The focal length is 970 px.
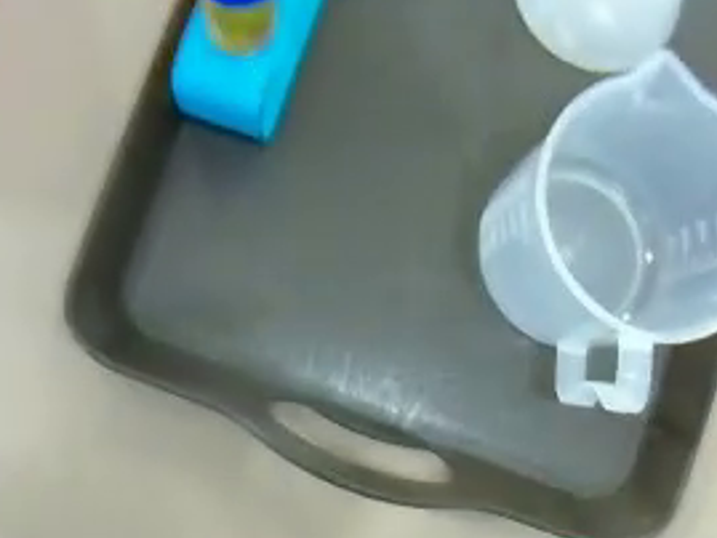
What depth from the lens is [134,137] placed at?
408 mm

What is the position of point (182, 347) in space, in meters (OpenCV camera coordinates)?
(-0.078, 0.035, 0.427)

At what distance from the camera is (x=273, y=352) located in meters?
0.431

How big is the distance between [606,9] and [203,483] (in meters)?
0.280

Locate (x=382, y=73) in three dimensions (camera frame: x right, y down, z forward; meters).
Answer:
(0.013, -0.092, 0.453)

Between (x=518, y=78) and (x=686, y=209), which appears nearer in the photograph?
(x=686, y=209)

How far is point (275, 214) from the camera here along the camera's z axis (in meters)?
0.440

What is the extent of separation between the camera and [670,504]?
1.348 feet

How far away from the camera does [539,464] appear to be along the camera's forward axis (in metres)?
0.436

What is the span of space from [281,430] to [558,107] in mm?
203

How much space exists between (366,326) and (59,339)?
0.459 ft

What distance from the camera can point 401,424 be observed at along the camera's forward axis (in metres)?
0.432

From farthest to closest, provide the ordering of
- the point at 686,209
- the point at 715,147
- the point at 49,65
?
the point at 49,65 → the point at 686,209 → the point at 715,147

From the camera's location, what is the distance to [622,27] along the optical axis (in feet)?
1.410

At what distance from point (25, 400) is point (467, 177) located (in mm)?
229

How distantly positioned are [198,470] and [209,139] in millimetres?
151

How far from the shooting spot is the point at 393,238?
44.3 cm

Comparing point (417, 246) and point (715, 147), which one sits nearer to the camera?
point (715, 147)

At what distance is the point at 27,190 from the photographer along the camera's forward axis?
433mm

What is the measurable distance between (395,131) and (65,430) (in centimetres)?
20.6

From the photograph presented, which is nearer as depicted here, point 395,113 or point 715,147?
point 715,147

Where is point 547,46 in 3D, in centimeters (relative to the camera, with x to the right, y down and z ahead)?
(9.4, -10.7, 45.9)

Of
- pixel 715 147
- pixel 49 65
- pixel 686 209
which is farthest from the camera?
pixel 49 65
